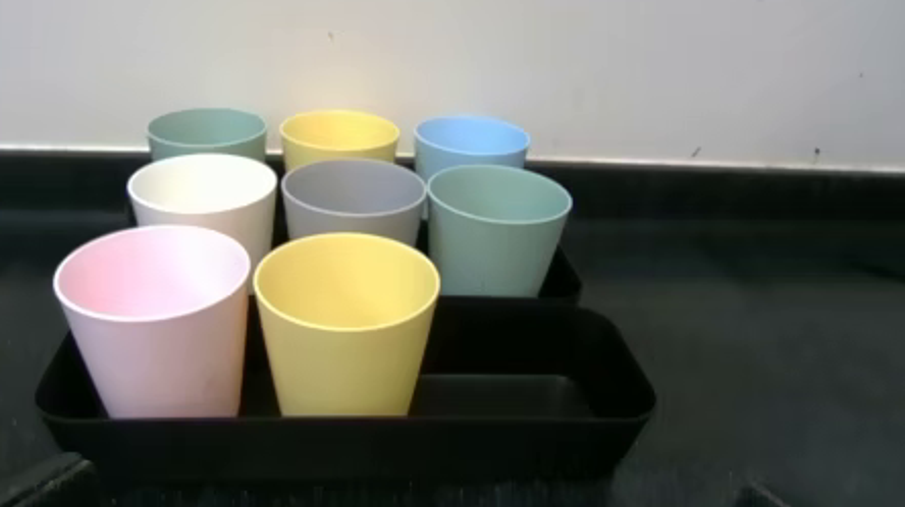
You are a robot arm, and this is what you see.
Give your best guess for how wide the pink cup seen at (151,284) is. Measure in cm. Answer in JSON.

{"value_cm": 6.5}

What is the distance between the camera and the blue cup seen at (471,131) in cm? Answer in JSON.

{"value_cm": 44.7}

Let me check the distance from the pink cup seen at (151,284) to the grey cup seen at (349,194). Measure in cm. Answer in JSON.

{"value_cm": 12.1}

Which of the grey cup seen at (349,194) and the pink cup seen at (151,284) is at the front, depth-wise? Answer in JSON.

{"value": "pink cup"}

